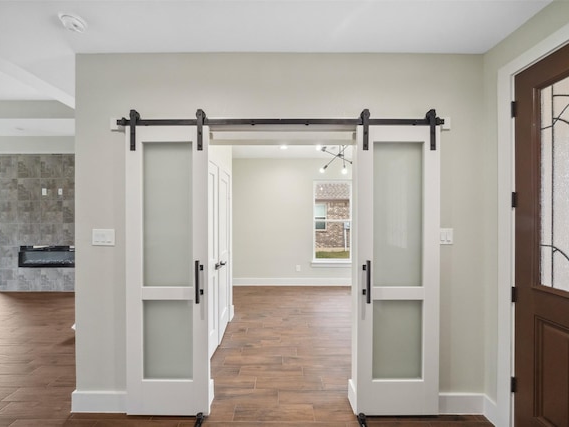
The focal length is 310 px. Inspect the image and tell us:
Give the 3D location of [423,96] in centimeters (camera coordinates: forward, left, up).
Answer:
(232, -104, 88)

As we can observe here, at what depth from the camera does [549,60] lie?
70.5 inches

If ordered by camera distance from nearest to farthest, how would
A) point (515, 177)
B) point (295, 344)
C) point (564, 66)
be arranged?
point (564, 66), point (515, 177), point (295, 344)

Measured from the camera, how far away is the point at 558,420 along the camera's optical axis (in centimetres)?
174

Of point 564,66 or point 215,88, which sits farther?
point 215,88

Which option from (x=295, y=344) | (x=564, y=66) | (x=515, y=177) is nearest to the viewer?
(x=564, y=66)

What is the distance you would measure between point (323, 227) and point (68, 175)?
5079mm

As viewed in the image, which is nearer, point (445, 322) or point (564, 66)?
point (564, 66)

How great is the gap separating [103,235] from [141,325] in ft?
2.37

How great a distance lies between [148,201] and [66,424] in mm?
1675

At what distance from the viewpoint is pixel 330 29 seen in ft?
6.66

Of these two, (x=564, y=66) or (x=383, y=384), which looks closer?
(x=564, y=66)

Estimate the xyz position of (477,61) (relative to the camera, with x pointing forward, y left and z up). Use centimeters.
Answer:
(232, -145, 114)

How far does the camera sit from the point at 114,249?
2.29 metres

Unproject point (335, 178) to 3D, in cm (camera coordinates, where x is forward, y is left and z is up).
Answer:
(660, -109, 75)

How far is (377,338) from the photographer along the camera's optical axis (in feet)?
7.53

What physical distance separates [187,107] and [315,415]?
8.08 feet

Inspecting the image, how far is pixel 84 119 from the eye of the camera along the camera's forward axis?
2272 mm

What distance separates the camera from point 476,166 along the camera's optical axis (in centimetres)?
232

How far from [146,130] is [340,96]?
1.45 meters

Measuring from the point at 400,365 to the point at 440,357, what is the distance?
0.31 m

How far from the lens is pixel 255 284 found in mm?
6513

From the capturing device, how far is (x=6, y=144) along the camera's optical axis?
560 centimetres
